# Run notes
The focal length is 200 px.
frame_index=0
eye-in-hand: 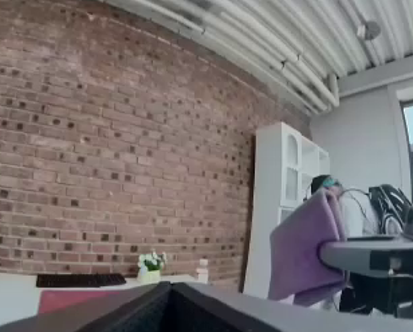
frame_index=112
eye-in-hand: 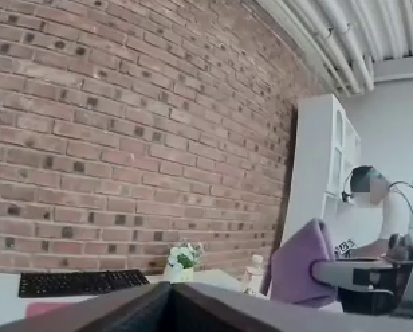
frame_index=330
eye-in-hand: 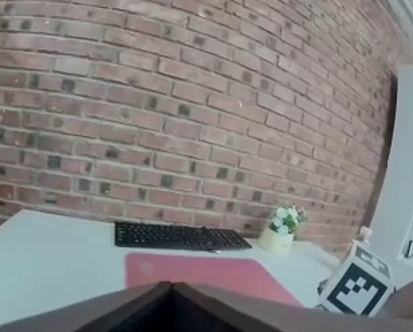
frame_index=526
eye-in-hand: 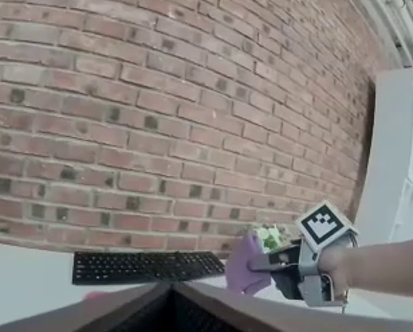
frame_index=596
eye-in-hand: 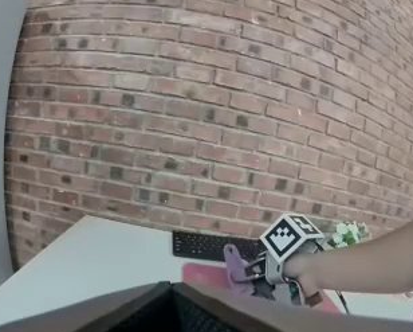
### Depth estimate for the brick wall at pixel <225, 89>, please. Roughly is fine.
0.62 m.

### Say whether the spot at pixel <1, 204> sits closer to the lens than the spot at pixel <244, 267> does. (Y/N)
N.

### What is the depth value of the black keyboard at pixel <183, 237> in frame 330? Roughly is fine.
0.58 m.

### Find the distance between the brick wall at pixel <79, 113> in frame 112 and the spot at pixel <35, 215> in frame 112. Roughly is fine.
0.38 m.

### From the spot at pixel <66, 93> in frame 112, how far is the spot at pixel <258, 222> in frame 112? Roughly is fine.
1.23 m.

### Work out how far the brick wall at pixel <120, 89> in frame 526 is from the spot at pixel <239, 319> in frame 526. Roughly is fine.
0.55 m.

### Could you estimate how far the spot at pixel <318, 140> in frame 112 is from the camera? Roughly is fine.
1.31 m.

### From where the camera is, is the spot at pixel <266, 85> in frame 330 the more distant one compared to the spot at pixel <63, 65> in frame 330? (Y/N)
Y.

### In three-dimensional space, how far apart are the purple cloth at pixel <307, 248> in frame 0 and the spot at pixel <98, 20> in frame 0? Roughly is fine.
1.57 m.

